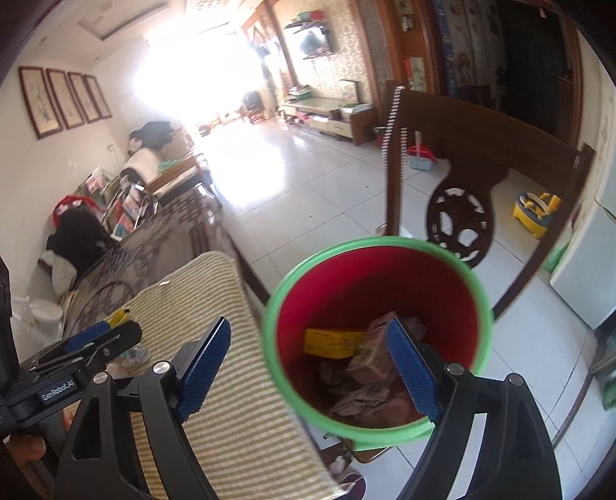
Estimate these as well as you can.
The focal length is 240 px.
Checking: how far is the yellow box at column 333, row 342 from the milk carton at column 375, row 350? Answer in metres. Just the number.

0.06

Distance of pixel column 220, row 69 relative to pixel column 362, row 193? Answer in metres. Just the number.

4.48

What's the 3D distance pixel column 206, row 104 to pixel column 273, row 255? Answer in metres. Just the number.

4.47

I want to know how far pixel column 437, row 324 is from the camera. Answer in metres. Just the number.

0.30

